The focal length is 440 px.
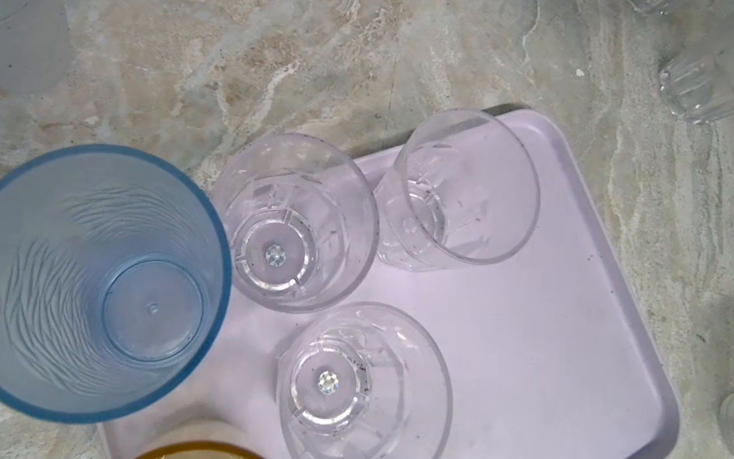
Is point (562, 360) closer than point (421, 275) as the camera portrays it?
No

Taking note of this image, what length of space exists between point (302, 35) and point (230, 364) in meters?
0.234

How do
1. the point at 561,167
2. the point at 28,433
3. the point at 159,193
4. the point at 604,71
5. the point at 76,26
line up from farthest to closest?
the point at 604,71
the point at 561,167
the point at 76,26
the point at 28,433
the point at 159,193

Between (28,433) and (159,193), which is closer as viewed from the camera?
(159,193)

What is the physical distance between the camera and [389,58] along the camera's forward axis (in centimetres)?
36.1

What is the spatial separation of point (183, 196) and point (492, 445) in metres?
0.268

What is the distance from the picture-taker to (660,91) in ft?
1.487

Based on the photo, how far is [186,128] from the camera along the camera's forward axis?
29.6cm

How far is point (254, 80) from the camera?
1.048ft

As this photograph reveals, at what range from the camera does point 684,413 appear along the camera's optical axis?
14.75 inches

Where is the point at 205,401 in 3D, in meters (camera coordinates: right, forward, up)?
(-0.100, 0.258, -0.098)

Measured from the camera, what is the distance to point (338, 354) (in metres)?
0.291

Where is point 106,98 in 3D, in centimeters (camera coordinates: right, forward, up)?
(-17.7, 28.3, 8.3)

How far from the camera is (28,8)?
206 millimetres

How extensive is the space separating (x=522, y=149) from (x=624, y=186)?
20.2cm

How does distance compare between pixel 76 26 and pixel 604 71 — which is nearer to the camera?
pixel 76 26

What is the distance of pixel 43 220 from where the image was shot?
149mm

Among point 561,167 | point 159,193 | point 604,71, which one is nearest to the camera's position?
point 159,193

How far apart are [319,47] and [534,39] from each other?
0.204 metres

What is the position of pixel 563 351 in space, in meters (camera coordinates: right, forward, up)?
(0.147, 0.348, -0.087)

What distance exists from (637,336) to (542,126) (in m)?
0.173

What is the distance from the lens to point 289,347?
283 millimetres

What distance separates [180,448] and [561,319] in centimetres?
30.4
